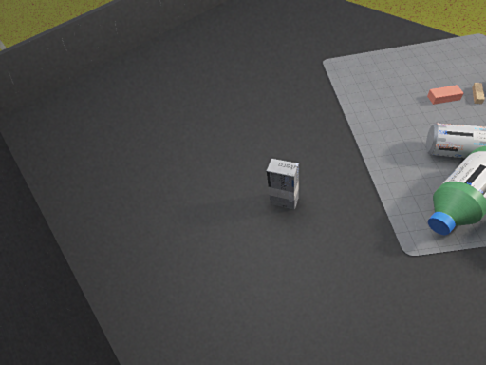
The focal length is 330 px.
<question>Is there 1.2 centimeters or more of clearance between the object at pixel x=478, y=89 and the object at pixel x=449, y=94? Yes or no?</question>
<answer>Yes.</answer>
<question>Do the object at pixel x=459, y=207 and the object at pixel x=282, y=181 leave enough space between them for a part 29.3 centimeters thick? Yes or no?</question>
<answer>No.</answer>
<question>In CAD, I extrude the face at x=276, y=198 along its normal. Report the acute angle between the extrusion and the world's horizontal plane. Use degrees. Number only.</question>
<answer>0</answer>
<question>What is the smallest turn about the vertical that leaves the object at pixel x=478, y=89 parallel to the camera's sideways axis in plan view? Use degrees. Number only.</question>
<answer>72</answer>
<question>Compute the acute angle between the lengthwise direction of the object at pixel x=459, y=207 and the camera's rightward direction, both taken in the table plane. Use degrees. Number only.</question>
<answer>41</answer>
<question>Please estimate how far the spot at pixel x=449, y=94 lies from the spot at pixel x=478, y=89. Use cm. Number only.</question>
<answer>6.1</answer>
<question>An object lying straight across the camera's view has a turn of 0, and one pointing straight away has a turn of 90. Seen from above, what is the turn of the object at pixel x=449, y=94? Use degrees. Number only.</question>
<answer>5</answer>
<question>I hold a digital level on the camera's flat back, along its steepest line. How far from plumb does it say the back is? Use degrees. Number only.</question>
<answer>52</answer>
